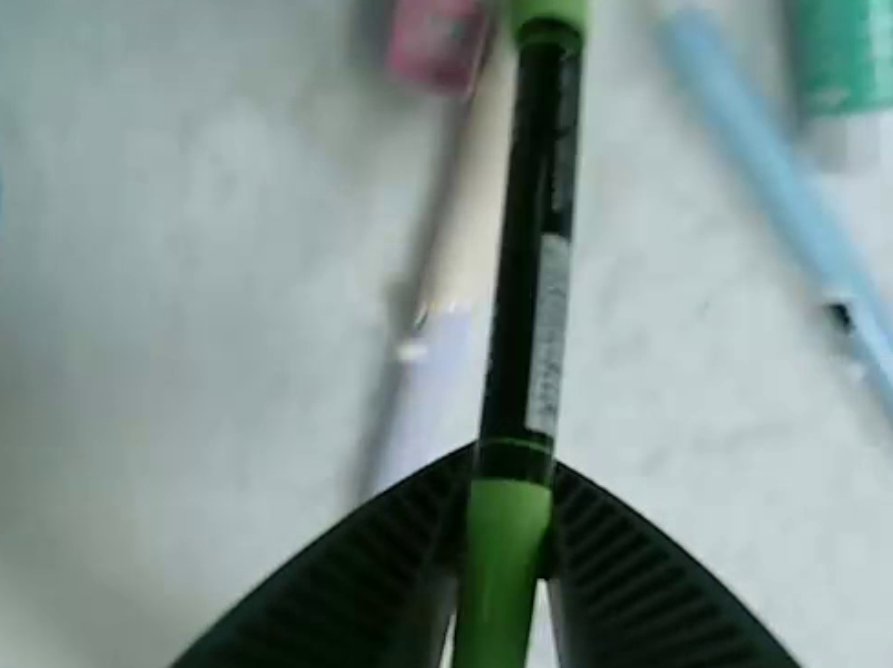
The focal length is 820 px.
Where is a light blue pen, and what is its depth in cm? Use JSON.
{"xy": [822, 258], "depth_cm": 17.6}
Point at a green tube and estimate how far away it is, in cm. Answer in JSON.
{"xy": [844, 15], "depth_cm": 15.5}
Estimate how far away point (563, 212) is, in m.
0.118
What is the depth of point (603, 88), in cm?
16.5
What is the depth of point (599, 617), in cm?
9.6
